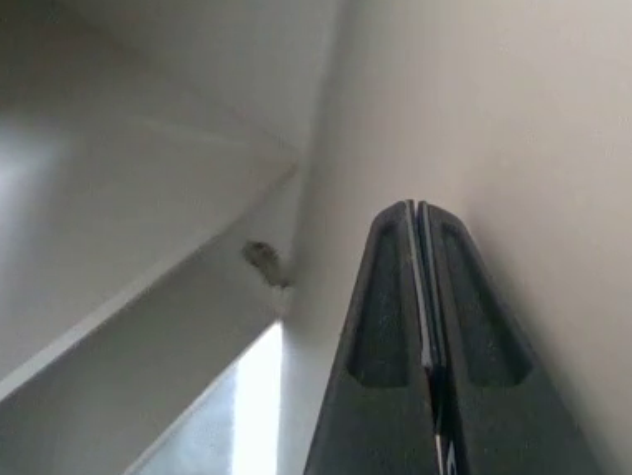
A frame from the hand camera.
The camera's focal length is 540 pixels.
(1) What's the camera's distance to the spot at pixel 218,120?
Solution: About 462 millimeters.
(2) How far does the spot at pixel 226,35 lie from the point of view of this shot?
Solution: About 414 millimeters.
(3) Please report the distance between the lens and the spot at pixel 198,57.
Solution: About 446 millimeters.
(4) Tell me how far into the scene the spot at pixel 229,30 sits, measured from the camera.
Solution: About 409 millimeters.
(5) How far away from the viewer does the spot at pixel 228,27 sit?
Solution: About 409 millimeters.
